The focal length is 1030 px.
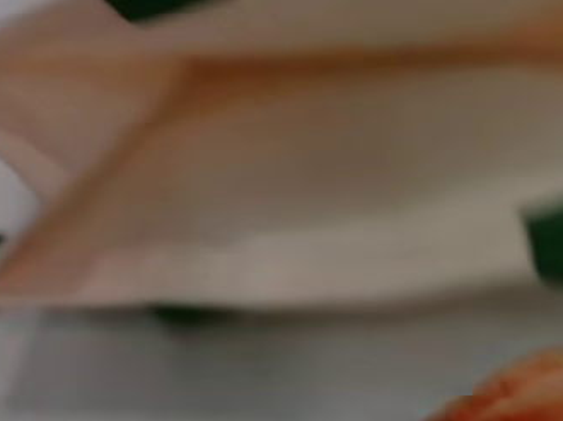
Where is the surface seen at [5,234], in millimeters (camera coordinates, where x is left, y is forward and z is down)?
(130, 509, 11)

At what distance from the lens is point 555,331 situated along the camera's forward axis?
0.434m

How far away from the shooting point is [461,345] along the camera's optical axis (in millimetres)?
433

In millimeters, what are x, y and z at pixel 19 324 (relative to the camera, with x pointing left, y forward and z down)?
(114, 466, 50)

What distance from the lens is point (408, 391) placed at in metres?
0.419

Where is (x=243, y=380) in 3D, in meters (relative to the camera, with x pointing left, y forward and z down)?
(0.016, 0.431, 0.071)

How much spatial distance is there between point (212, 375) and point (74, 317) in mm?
73

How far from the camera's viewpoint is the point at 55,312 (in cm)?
47.0

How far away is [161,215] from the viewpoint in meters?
0.432

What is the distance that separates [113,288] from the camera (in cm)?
42.5

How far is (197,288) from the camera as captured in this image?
0.419m

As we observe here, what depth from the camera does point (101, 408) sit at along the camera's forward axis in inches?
16.88

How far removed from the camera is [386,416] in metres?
0.411
